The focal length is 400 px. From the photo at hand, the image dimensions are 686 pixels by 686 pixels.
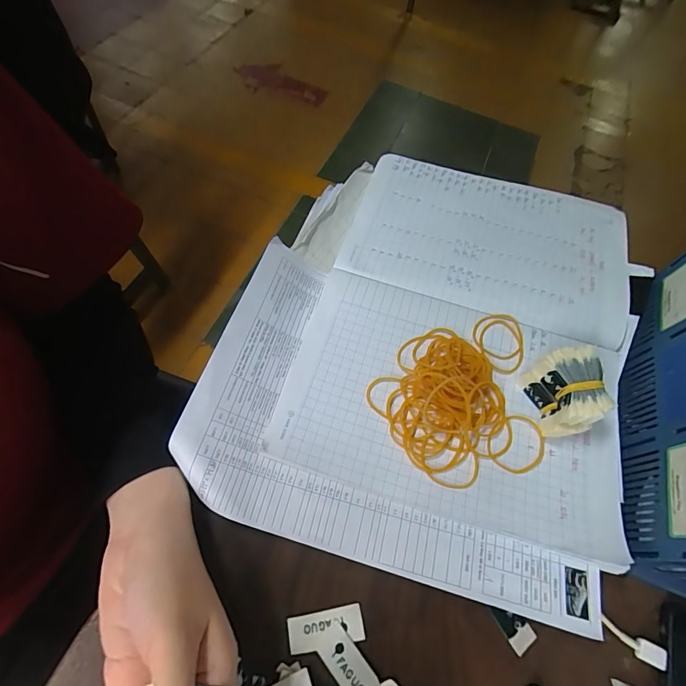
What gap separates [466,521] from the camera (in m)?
0.269

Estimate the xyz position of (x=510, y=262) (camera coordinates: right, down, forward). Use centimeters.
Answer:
(14.7, -7.1, 34.9)

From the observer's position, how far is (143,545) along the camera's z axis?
0.228 metres

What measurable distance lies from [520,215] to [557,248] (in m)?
0.049

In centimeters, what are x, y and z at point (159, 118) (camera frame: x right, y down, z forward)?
(-64.6, -79.1, 139.7)

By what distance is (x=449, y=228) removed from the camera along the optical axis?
0.371 metres

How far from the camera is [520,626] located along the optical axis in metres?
0.265

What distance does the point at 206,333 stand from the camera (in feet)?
3.664

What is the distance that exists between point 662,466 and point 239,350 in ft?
0.995

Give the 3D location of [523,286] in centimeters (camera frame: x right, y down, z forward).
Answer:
(15.5, -4.9, 34.1)

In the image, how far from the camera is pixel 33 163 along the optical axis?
250 millimetres

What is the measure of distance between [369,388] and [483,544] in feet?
0.428

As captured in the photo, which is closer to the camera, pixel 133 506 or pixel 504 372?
pixel 133 506

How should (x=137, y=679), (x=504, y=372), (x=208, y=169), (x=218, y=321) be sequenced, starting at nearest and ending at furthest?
(x=137, y=679) → (x=504, y=372) → (x=218, y=321) → (x=208, y=169)

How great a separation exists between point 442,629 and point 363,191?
370mm

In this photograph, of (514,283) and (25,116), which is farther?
(514,283)

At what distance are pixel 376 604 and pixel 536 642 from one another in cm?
10.9

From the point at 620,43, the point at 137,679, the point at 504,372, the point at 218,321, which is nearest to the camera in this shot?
the point at 137,679

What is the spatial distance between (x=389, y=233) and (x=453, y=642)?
12.63 inches

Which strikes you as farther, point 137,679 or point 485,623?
point 485,623

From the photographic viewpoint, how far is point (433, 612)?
263mm

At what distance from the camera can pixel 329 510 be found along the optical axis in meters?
0.272

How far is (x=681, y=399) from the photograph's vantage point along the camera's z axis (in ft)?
0.893
